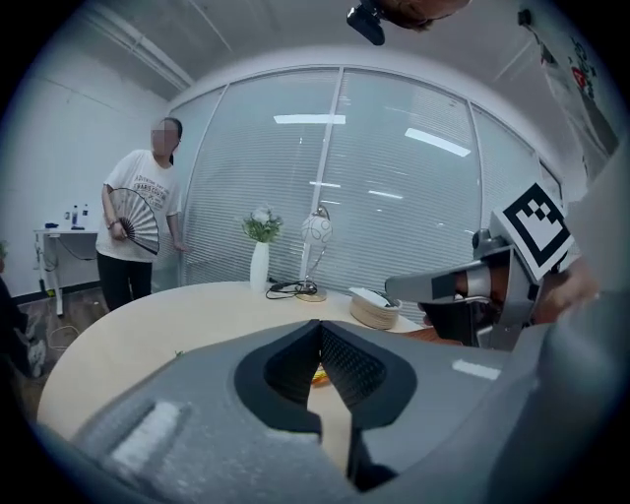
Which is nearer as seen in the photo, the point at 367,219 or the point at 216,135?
the point at 367,219

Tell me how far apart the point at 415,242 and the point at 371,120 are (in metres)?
0.806

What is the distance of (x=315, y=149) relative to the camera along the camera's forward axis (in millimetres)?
805

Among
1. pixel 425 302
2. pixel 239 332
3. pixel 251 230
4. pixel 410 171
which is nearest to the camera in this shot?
pixel 425 302

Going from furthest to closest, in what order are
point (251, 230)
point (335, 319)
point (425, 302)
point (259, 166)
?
point (259, 166) > point (251, 230) > point (335, 319) > point (425, 302)

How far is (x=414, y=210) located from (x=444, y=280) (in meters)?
0.809

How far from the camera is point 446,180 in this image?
0.693 meters

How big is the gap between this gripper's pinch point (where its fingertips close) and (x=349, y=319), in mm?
449

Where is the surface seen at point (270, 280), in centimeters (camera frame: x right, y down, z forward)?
(-24.5, 16.2, 74.3)

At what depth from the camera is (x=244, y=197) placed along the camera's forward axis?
88.9 centimetres

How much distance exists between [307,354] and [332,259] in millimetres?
744

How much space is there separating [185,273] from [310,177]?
1.248 metres

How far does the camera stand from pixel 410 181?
2.399 ft

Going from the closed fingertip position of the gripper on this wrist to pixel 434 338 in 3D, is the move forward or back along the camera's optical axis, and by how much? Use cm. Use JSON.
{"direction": "forward", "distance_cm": 18.2}

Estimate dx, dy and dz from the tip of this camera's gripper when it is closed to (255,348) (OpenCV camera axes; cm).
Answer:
(-3.9, -0.4, -4.8)

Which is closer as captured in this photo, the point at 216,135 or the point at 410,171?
the point at 410,171

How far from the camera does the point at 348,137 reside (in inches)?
30.21

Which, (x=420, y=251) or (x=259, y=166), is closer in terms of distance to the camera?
(x=420, y=251)

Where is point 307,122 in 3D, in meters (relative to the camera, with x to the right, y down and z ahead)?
(-0.064, -0.829, 0.803)

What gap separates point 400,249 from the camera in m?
0.764

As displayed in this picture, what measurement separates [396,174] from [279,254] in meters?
0.829

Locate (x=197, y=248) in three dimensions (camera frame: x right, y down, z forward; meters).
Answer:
(-0.925, -0.002, 0.967)

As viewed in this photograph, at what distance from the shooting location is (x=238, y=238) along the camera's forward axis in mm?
907

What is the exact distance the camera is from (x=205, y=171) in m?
0.928

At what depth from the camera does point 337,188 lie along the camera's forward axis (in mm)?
798

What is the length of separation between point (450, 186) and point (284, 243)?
107.6 centimetres

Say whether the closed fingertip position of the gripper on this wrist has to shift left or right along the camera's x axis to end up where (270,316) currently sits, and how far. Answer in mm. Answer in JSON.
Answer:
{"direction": "left", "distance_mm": 157}
